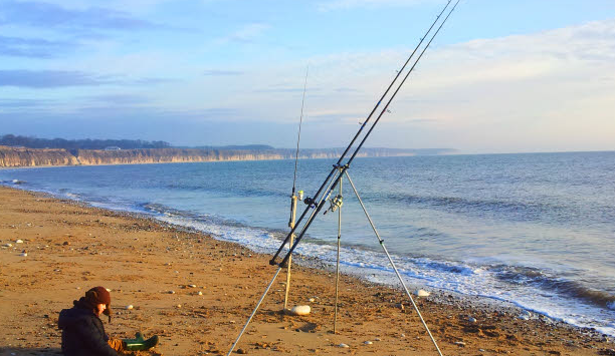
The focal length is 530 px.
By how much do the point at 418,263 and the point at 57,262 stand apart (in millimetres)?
8109

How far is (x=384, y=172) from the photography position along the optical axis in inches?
3055

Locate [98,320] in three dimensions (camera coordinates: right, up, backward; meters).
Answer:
(-2.05, -1.40, -5.12)

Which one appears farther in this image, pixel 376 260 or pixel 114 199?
pixel 114 199

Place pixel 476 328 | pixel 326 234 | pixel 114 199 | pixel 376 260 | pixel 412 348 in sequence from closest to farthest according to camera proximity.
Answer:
pixel 412 348
pixel 476 328
pixel 376 260
pixel 326 234
pixel 114 199

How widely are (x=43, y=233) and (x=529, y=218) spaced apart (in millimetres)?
18268

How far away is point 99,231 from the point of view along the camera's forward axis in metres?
16.3

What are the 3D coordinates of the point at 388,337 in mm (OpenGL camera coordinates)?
(1027, -2043, -6883)

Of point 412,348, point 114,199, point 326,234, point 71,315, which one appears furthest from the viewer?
point 114,199

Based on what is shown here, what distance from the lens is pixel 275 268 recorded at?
453 inches

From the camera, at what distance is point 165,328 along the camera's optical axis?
6.57m

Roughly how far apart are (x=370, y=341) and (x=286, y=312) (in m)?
1.47

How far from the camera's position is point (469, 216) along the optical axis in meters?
23.3

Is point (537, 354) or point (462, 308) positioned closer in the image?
point (537, 354)

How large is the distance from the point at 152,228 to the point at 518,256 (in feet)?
37.5

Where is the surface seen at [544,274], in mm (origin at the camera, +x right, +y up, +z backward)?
(4989, -2043, -11594)

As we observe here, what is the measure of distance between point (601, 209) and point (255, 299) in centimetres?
2167

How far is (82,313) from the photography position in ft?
16.2

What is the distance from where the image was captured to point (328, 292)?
947 cm

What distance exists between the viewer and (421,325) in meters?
7.64

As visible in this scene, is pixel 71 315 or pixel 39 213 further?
pixel 39 213

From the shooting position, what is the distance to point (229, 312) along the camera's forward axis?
7.68m

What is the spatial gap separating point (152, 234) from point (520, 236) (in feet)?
38.2
